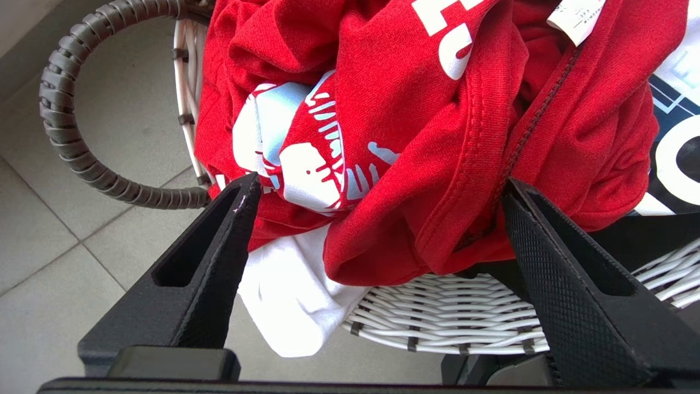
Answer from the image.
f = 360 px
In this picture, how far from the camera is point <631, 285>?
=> About 7.4 centimeters
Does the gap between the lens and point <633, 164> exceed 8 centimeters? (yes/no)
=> Yes
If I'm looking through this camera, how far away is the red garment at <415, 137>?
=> About 10.8 centimeters
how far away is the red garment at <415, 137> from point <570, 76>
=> About 7.8 centimeters
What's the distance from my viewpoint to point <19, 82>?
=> About 50.4 centimeters
